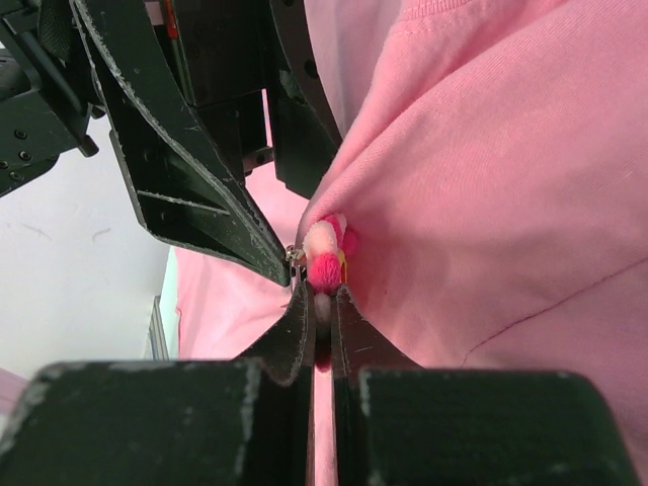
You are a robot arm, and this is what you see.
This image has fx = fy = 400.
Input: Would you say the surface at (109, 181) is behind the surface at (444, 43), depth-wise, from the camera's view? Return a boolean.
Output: True
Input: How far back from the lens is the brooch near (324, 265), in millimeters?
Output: 136 millimeters
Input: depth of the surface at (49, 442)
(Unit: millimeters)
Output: 31 millimeters
